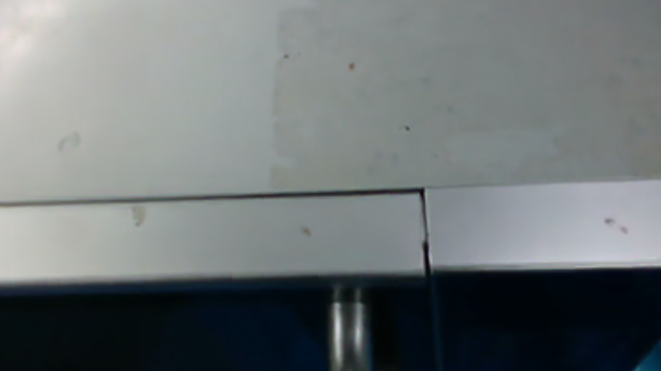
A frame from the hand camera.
[request] Which is the far one, the spot at [29, 13] or the spot at [574, 259]?
[reply] the spot at [29, 13]
[request] The spot at [118, 304] closer than 10cm to the lens? Reply YES or NO.
[reply] NO
[request] From this vantage point, how far off is the spot at [59, 173]? No need to be exact.
[reply] 23cm
